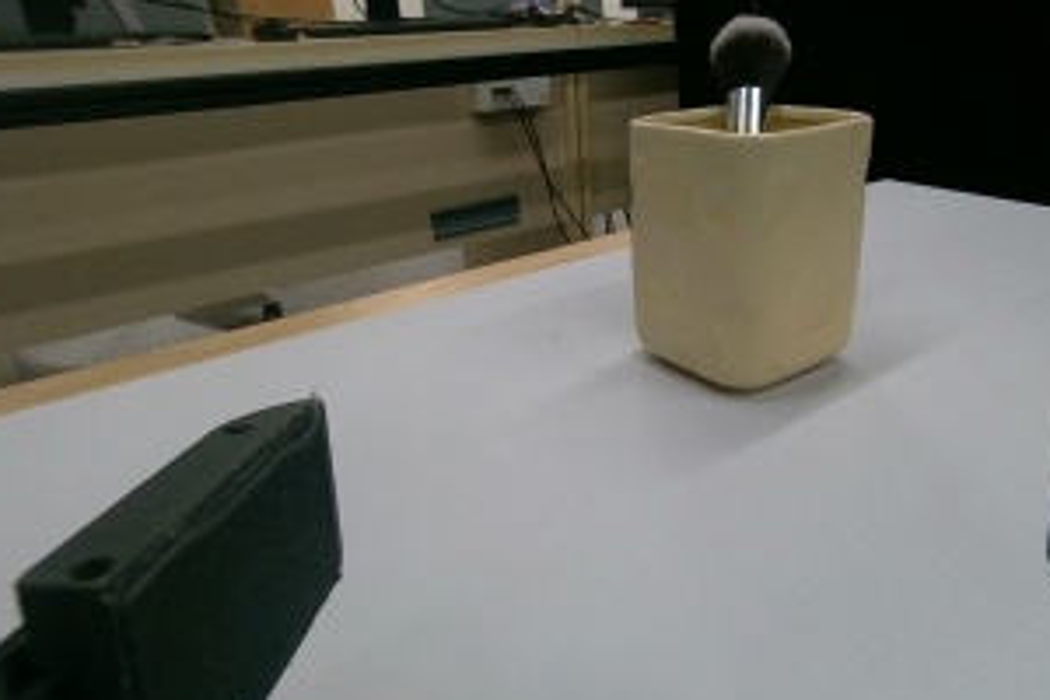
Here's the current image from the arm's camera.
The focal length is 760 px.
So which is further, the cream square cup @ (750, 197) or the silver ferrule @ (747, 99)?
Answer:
the silver ferrule
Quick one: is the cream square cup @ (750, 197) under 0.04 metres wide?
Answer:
no
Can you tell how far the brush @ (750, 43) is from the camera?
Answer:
around 0.337 metres
